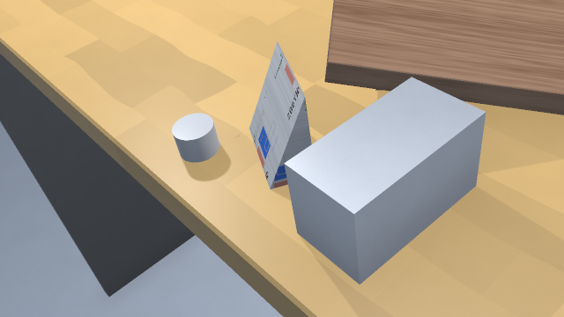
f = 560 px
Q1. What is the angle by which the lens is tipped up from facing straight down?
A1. 48 degrees

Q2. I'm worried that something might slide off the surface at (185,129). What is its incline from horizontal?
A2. 0 degrees

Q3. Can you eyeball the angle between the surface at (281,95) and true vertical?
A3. 26 degrees

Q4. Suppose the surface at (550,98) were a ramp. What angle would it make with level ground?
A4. 90 degrees

